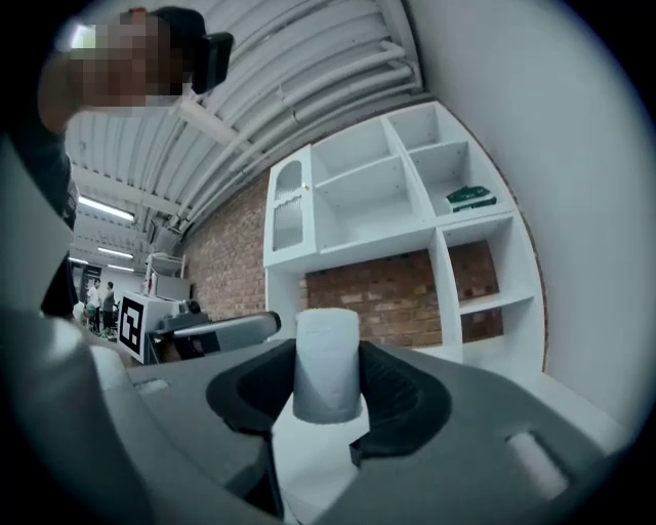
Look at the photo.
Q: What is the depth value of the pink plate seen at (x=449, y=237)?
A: Not in this picture
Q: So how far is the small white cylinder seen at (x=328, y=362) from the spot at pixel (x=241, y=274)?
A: About 154.4cm
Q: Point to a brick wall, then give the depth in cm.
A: (x=379, y=298), 76.8cm
